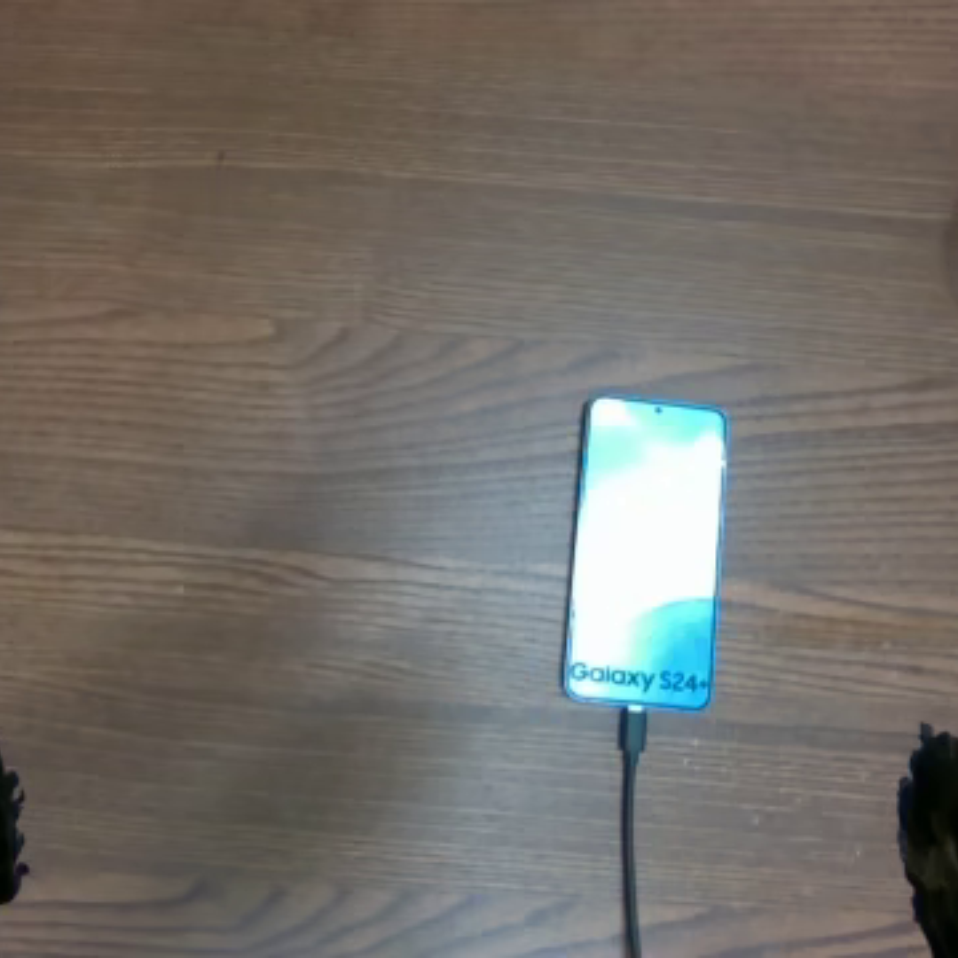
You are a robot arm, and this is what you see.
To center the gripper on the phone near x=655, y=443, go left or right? Right
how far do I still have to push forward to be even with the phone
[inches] 13.6 inches
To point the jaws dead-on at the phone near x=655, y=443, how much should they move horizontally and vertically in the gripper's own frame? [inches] 4.4 inches to the right and 4.3 inches down
